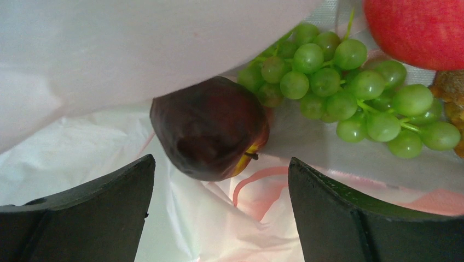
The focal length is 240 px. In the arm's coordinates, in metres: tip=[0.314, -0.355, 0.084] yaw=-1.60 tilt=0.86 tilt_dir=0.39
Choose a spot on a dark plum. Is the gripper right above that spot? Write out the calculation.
Dark plum: pixel (205, 128)
Where the gripper would land: (221, 160)
Gap right in the picture ≈ -0.009 m
Gap up in the picture ≈ 0.020 m
Picture right, in the arm's axes = (cos(yaw), sin(yaw)) = (cos(-1.60), sin(-1.60)) = (-0.029, -1.000)
Picture up, in the arm's axes = (-sin(yaw), cos(yaw)) = (1.000, -0.029)
Move = gap right * picture right + gap up * picture up = -0.009 * (-0.029, -1.000) + 0.020 * (1.000, -0.029) = (0.020, 0.008) m
Goal = tip + move = (0.314, -0.355) + (0.020, 0.008) = (0.334, -0.347) m
Length of the move = sqrt(0.020^2 + 0.008^2) = 0.022 m
Lined up (within 0.02 m)? 0.022 >= 0.02, so no
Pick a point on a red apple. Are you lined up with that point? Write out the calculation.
Red apple: pixel (418, 28)
Where the gripper would land: (221, 160)
Gap right in the picture ≈ 0.098 m
Gap up in the picture ≈ 0.073 m
Picture right, in the arm's axes = (cos(yaw), sin(yaw)) = (cos(-1.60), sin(-1.60)) = (-0.029, -1.000)
Picture up, in the arm's axes = (-sin(yaw), cos(yaw)) = (1.000, -0.029)
Move = gap right * picture right + gap up * picture up = 0.098 * (-0.029, -1.000) + 0.073 * (1.000, -0.029) = (0.070, -0.100) m
Goal = tip + move = (0.314, -0.355) + (0.070, -0.100) = (0.384, -0.455) m
Length of the move = sqrt(0.070^2 + (-0.100)^2) = 0.122 m
Lined up (within 0.02 m)? 0.122 >= 0.02, so no
